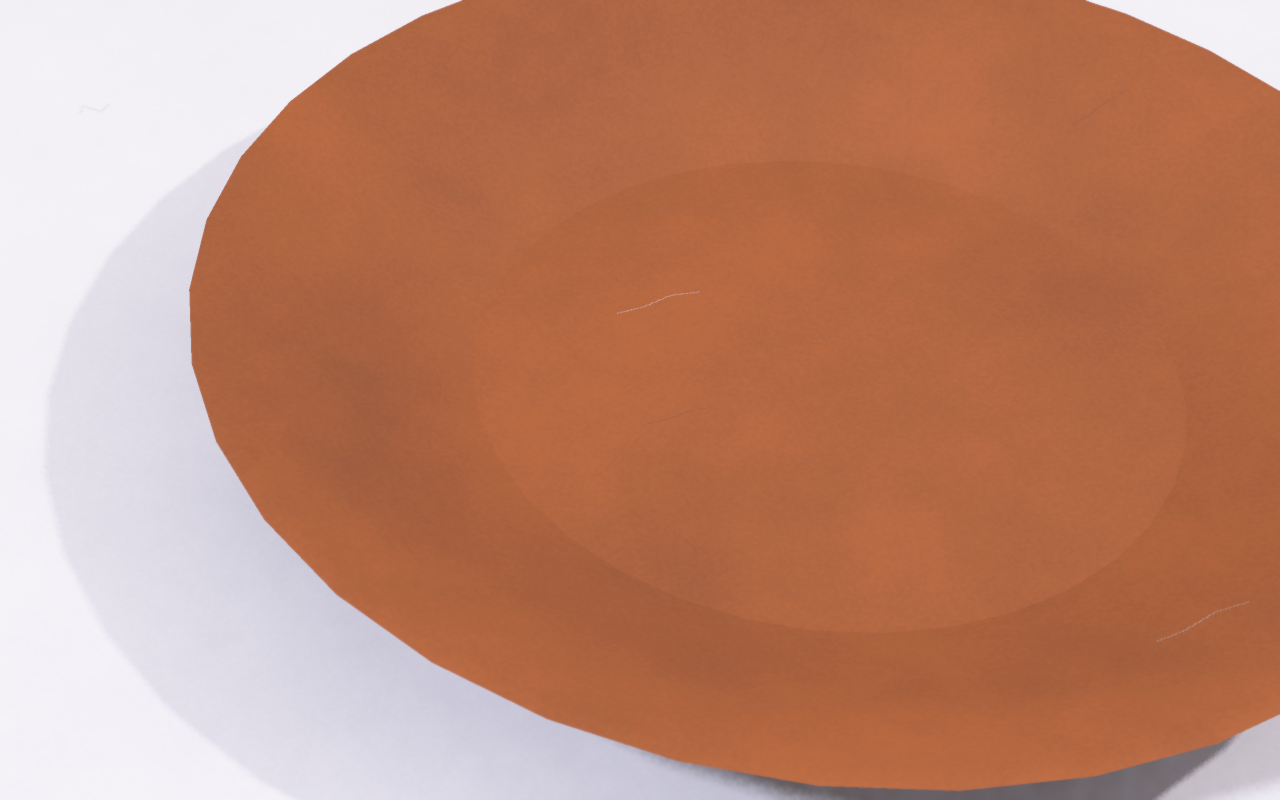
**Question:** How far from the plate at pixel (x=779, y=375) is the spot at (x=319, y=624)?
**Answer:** Best guess: 92 millimetres.

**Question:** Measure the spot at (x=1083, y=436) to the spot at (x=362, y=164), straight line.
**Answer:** Looks like 135 millimetres.

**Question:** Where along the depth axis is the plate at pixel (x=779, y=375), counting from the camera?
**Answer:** Depth: 384 millimetres.

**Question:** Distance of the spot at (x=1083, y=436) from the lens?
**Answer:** The depth is 376 millimetres.

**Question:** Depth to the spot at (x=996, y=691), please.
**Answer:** The depth is 323 millimetres.

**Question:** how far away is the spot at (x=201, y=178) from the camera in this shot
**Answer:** Approximately 425 millimetres.

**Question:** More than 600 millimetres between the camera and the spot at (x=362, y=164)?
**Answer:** Nope

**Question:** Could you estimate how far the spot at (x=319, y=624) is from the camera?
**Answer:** 342 millimetres or so.

